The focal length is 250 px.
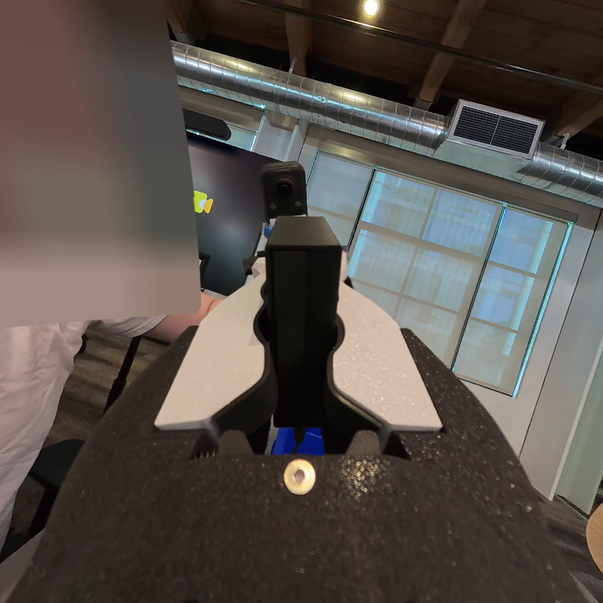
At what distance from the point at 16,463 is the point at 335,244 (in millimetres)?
415

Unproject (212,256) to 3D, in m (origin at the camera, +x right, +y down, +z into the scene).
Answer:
(-0.591, -0.298, 1.675)

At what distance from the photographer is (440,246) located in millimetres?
2951

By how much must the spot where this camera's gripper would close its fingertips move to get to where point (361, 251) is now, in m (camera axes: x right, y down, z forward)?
(0.722, -0.587, 2.875)

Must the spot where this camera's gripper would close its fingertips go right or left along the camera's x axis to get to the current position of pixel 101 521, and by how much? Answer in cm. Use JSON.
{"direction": "left", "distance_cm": 3.5}

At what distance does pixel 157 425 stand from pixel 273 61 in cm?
364.6

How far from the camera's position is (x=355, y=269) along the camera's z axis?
3.022 meters

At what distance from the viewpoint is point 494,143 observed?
2025 millimetres

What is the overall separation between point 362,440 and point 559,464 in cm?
365.2

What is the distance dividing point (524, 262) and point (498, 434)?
12.446 feet

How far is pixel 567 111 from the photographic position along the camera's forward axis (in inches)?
86.35

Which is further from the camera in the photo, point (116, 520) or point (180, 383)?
point (180, 383)

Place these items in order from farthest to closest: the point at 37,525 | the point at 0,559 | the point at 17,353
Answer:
the point at 37,525, the point at 0,559, the point at 17,353

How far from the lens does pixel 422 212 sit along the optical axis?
2968 mm

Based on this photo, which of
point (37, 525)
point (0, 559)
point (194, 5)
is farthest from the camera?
point (194, 5)

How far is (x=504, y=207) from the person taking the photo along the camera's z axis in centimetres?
289.7

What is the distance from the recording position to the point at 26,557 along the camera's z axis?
9.22 inches

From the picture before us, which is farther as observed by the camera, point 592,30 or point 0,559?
point 592,30

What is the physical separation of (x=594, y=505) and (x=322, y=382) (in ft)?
13.666

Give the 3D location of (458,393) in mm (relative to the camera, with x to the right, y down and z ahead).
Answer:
(43, 25, 70)

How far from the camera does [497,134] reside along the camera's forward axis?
2.020 metres

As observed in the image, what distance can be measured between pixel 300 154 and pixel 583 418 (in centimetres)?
406.5

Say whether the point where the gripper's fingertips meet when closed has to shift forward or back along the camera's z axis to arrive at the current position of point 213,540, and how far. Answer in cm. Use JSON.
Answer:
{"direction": "back", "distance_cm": 10.2}

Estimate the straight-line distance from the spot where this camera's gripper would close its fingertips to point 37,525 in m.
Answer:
0.698

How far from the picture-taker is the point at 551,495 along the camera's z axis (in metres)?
2.353

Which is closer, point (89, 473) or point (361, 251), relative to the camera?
point (89, 473)

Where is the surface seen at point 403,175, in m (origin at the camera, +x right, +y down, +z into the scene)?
(1.194, -1.478, 2.973)
